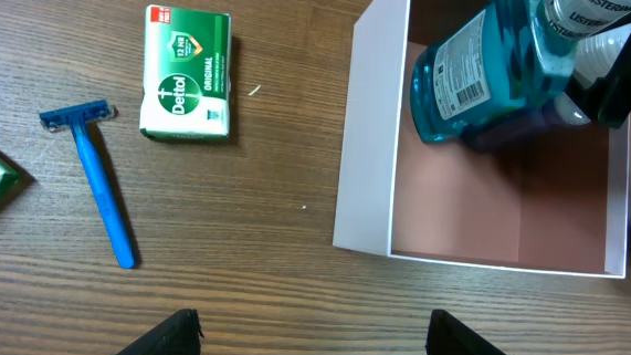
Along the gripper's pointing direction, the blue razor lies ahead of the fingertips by 6.3in.
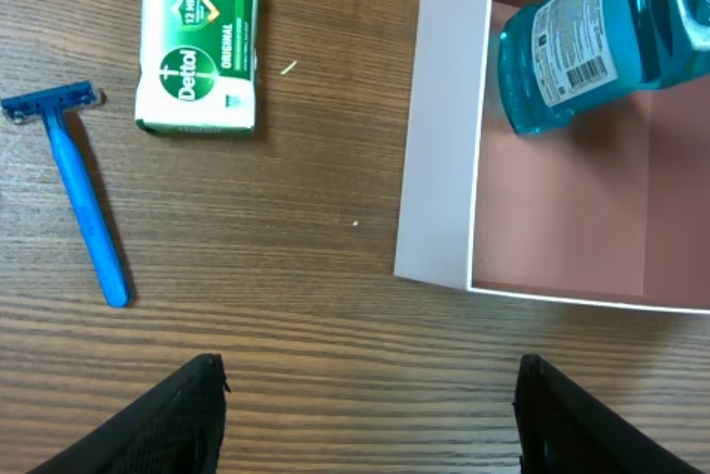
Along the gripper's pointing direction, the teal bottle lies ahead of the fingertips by 6.4in.
